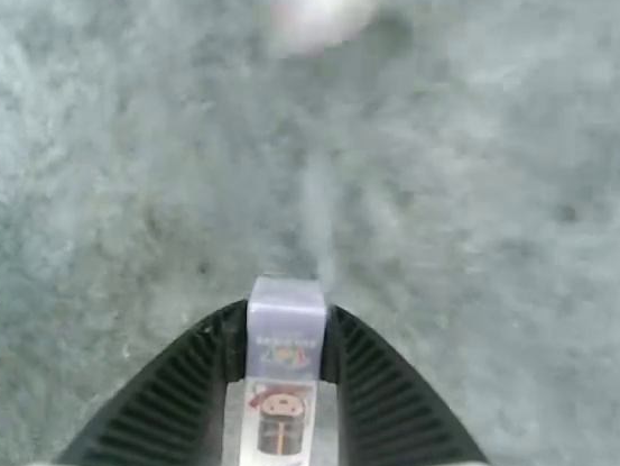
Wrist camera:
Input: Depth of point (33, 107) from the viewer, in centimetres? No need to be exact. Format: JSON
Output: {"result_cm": 15}
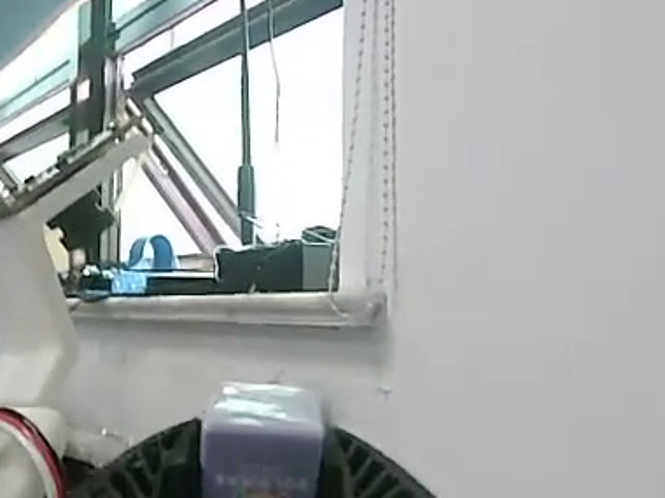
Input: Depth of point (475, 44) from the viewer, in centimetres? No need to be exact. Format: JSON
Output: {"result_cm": 65}
